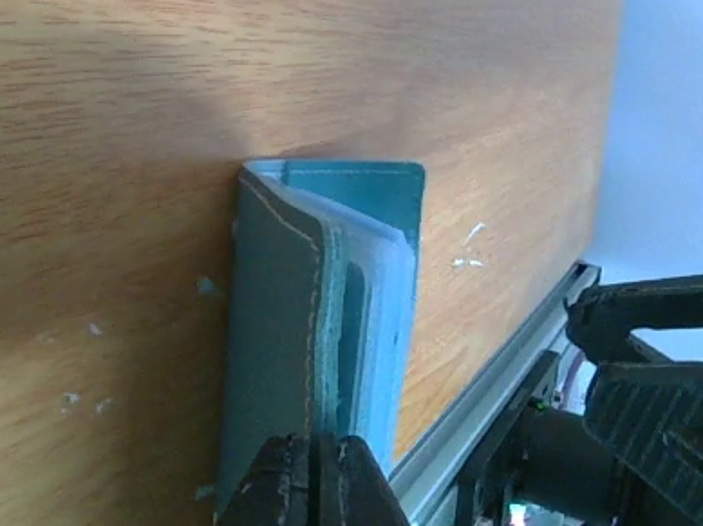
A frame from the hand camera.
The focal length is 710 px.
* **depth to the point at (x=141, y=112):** 5.3 inches
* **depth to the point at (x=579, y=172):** 22.1 inches
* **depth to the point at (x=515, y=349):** 18.7 inches
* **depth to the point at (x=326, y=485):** 3.2 inches
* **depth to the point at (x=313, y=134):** 7.7 inches
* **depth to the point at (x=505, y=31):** 13.1 inches
